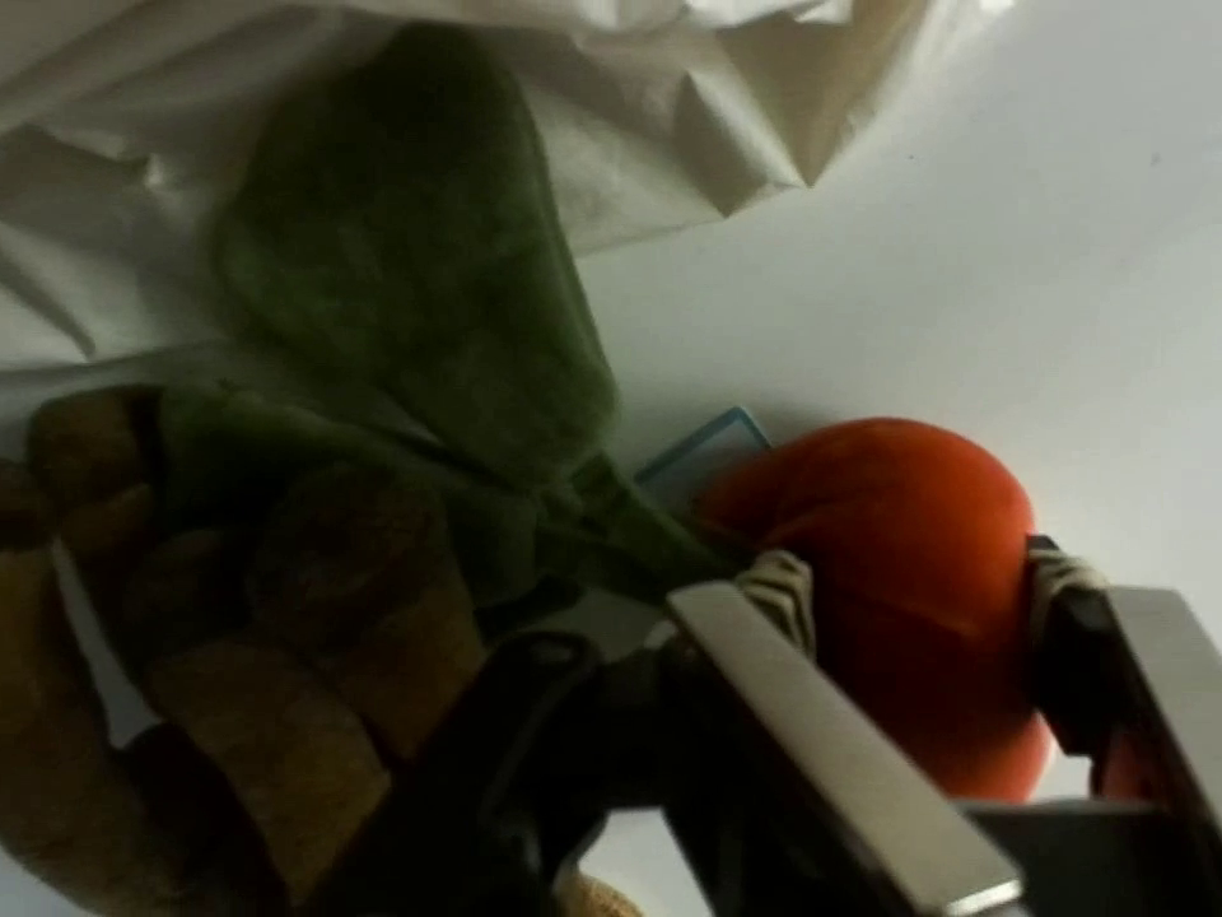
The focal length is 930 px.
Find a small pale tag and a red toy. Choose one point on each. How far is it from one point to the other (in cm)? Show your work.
Small pale tag: pixel (708, 448), depth ≈ 19.6 cm
Red toy: pixel (924, 535), depth ≈ 15.1 cm
Offset across the image ≈ 3.9 cm
Depth offset = 19.6 - 15.1 = 4.5 cm
Straight-line distance = √(offset across the image² + depth offset²) = √(3.9² + 4.5²) = 6.0 cm
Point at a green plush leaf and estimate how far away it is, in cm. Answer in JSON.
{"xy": [415, 256], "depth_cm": 16.9}
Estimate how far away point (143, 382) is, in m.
0.190
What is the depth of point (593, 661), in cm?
12.0
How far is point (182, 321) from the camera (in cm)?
18.5
